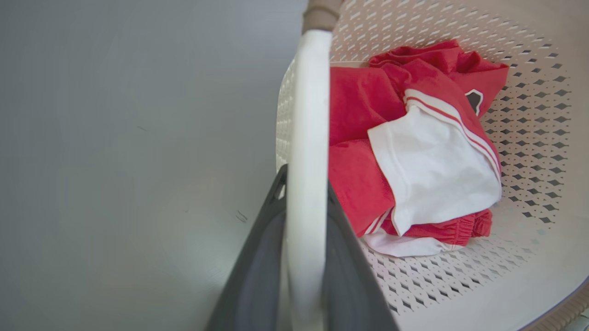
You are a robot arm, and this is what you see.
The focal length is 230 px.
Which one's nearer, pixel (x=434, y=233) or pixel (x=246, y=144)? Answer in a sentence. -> Pixel (x=434, y=233) is closer to the camera.
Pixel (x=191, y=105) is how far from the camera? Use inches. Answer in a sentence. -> The depth is 13.0 inches.
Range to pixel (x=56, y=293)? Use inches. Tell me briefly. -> 11.7 inches, roughly.
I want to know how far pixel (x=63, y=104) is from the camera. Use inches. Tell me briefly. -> About 11.5 inches.
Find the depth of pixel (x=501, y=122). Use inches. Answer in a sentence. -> Its depth is about 8.9 inches.
